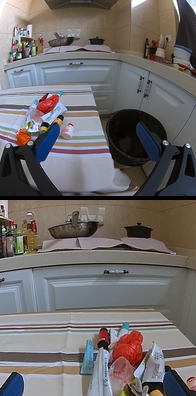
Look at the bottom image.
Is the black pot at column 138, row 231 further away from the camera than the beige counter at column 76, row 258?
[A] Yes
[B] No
A
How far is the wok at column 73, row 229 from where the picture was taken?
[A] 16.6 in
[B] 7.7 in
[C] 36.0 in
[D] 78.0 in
C
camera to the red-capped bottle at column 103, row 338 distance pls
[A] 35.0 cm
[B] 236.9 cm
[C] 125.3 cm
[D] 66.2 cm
A
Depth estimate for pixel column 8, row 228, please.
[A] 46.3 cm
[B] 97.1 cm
B
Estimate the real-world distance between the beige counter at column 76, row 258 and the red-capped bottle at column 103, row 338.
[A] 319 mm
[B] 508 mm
B
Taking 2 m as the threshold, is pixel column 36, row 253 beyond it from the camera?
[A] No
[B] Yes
A
